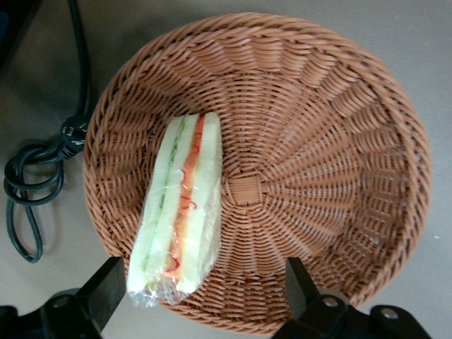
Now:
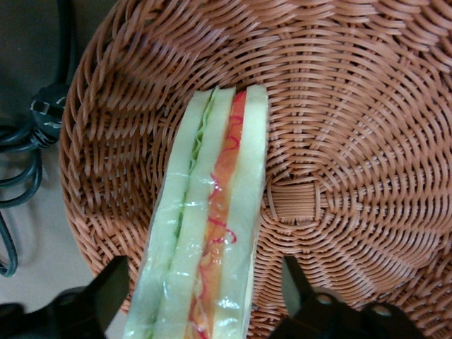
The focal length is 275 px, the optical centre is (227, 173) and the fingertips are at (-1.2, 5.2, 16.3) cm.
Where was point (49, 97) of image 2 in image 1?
[73, 123]
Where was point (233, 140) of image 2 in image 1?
[196, 148]
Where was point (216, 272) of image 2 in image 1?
[184, 224]
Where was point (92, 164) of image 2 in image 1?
[104, 168]
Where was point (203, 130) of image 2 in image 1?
[177, 142]
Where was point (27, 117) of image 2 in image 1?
[56, 138]
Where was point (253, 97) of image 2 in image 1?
[209, 120]
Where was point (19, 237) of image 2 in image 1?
[43, 230]
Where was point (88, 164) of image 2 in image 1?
[102, 168]
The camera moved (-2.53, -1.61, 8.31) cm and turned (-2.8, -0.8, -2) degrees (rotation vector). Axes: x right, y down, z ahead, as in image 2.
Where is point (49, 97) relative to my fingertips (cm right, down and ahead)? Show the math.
In image 1: (73, 123)
Lens distortion: small
Corrected for the turn = (73, 123) rotated by (2.8, 0.8, 2) degrees = (78, 104)
Parallax in x = 78 - 49 = 29 px
Pixels from centre = 78 - 227 = -149 px
Depth = (focal length · move right - pixels from centre · move ahead) / parallax = (275 · (-2.53) - (-149) · 8.31) / 29 = (-695.75 - (-1238.19)) / 29 = 542.44 / 29 = 18.7 cm
Right of the camera ≈ -12.3 cm
Down from the camera ≈ -5.2 cm
Offset = (right, down, depth) - fingertips = (-12.3, -5.2, 18.7) - (-1.2, 5.2, 16.3) = (-11.1, -10.4, 2.4) cm
If I closed now, would that point be between the fingertips? no
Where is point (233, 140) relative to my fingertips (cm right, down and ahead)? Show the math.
In image 1: (196, 148)
Lens distortion: small
Corrected for the turn = (196, 148) rotated by (2.8, 0.8, 2) degrees = (201, 133)
Parallax in x = 201 - 233 = -32 px
Pixels from centre = 201 - 227 = -26 px
Depth = (focal length · move right - pixels from centre · move ahead) / parallax = (275 · (-2.53) - (-26) · 8.31) / (-32) = (-695.75 - (-216.06)) / (-32) = -479.69 / (-32) = 15.0 cm
Right of the camera = (x - centre x) · depth / focal length = (233 - 227) · 15.0 / 275 = 0.3 cm
Down from the camera = (y - centre y) · depth / focal length = (140 - 173) · 15.0 / 275 = -1.8 cm
Offset = (right, down, depth) - fingertips = (0.3, -1.8, 15.0) - (-1.2, 5.2, 16.3) = (1.5, -7.0, -1.3) cm
If I closed now, would that point be between the fingertips? no
